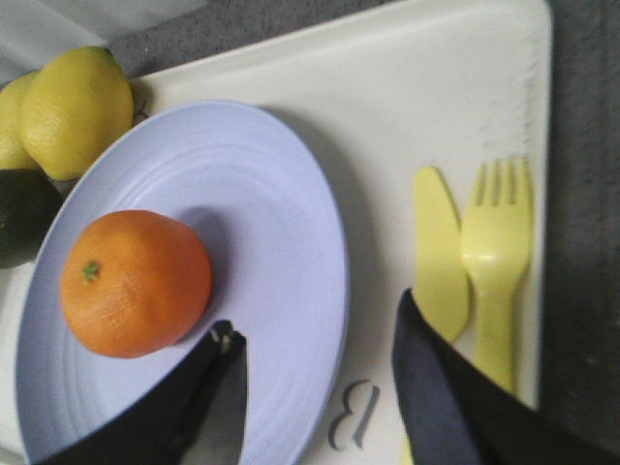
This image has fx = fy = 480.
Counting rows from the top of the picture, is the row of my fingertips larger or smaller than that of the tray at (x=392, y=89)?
Larger

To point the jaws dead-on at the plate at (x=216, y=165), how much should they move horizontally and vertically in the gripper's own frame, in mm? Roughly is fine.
Left by 58 mm, then up by 3 mm

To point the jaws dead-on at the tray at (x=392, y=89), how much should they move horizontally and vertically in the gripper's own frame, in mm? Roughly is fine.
Right by 38 mm, then up by 49 mm

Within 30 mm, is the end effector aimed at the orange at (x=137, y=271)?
No

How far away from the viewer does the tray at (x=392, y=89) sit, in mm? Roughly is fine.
~232 mm

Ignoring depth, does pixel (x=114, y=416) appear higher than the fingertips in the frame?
No

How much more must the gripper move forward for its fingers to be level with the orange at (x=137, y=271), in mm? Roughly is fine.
~87 mm

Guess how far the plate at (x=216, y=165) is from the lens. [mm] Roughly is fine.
~282 mm

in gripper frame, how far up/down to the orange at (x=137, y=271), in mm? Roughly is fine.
Down by 22 mm

